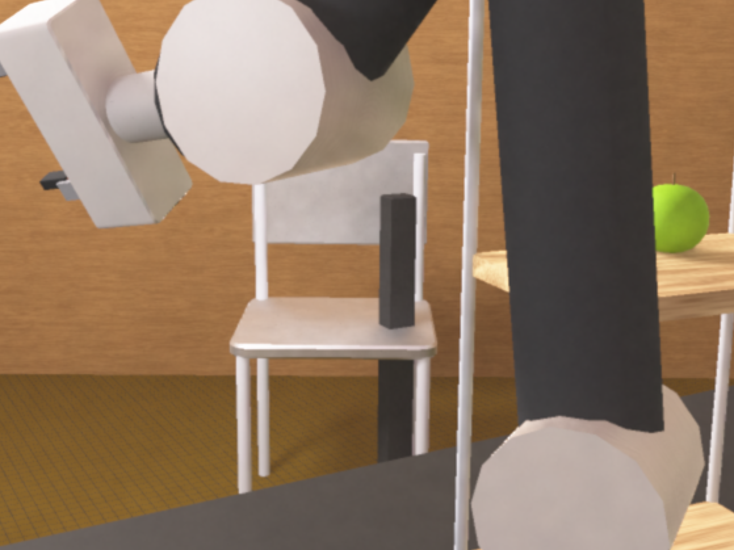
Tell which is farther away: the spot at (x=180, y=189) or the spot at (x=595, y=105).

The spot at (x=180, y=189)

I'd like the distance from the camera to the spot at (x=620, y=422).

About 552 millimeters

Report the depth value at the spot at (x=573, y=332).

About 545 millimeters

